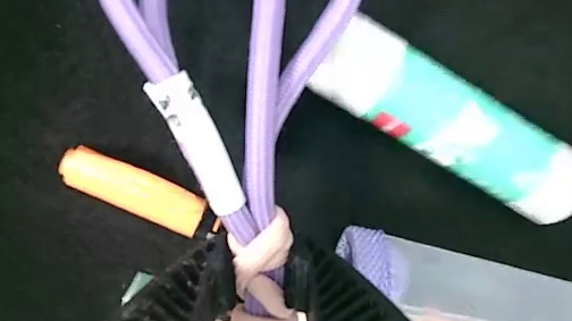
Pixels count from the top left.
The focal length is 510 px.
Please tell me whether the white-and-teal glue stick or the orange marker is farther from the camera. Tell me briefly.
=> That's the orange marker.
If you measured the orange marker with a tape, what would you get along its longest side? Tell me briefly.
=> Looks like 4.9 centimeters.
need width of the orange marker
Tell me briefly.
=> It's about 1.3 centimeters across.
